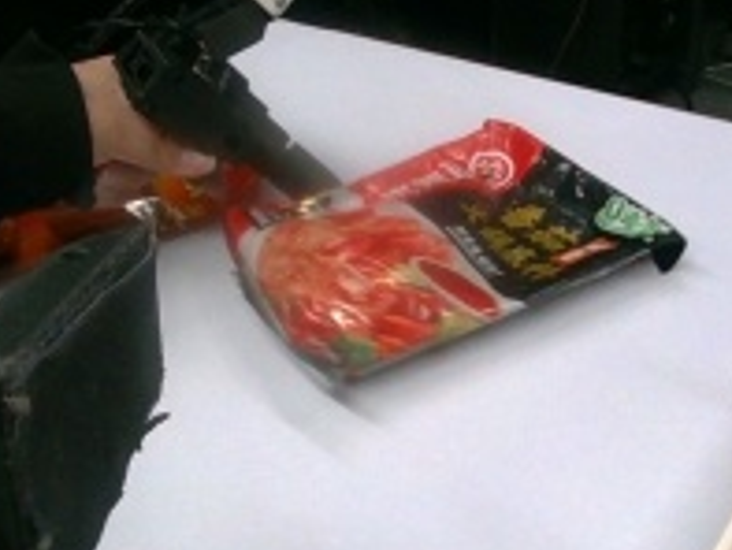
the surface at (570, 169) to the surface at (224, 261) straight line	20 centimetres
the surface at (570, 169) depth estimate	46 centimetres
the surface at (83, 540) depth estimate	8 centimetres
